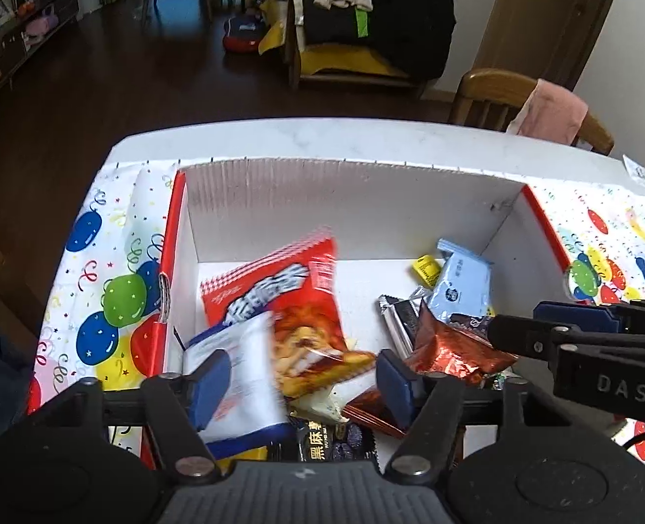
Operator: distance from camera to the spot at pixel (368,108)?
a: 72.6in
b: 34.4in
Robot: a
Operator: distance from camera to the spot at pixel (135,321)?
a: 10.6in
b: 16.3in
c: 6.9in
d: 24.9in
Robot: a
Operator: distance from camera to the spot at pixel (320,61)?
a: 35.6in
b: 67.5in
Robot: b
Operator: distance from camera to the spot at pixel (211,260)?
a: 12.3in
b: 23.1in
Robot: a
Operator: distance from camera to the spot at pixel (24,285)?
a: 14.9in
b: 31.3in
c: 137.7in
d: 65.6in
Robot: a
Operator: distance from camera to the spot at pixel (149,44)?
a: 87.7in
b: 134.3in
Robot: a
